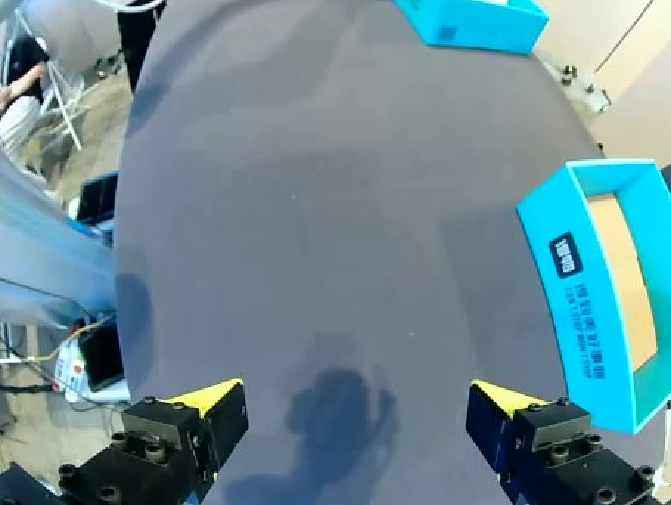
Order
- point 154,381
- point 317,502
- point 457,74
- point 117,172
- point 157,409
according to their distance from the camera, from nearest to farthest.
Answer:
point 157,409
point 317,502
point 154,381
point 457,74
point 117,172

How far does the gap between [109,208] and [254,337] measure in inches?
35.97

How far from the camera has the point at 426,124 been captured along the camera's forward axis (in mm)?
478

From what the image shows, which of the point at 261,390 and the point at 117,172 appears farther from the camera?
the point at 117,172

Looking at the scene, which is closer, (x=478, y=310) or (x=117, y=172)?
(x=478, y=310)

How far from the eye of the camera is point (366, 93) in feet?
1.629

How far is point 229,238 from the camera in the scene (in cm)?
41.8

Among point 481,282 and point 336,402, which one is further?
point 481,282

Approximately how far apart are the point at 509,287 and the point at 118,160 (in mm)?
1851

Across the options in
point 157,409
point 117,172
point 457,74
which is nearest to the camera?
point 157,409

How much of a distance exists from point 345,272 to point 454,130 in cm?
31.1

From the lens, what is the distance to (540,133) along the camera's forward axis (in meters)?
0.486

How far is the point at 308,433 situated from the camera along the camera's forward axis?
13.51 inches

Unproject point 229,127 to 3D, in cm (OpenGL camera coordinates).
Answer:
(-18.1, 21.2, -47.5)

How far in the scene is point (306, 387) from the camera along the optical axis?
361mm

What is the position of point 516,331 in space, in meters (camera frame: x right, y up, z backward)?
(0.258, -0.110, -0.379)

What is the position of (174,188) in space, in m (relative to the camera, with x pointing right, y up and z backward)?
(-0.258, 0.105, -0.443)

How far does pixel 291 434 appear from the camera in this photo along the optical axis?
0.342 meters

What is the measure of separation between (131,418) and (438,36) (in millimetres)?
738

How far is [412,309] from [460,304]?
0.070 meters

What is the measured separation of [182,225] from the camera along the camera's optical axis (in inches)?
16.72

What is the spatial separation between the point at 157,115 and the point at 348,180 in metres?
0.409

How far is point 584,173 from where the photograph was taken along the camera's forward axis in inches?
12.96
